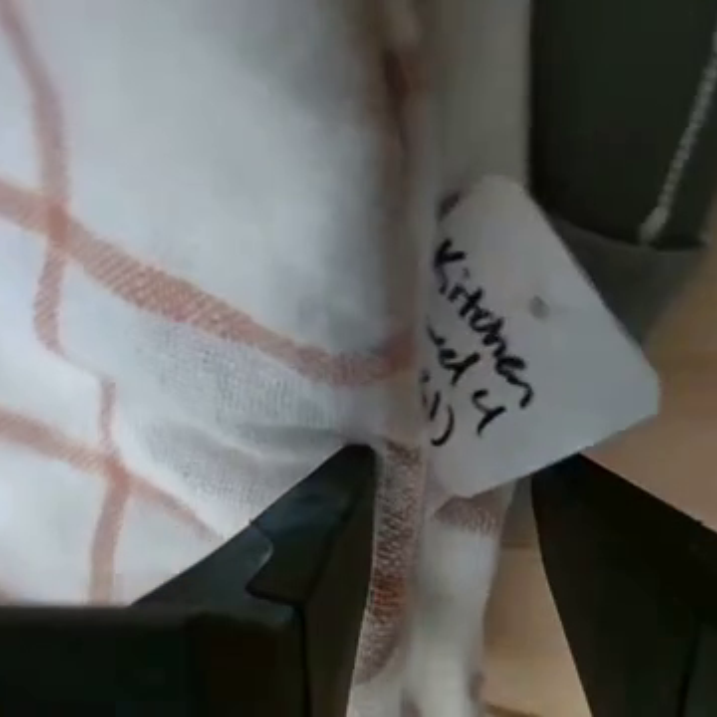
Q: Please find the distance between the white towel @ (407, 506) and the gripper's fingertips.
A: Close to 11 millimetres.
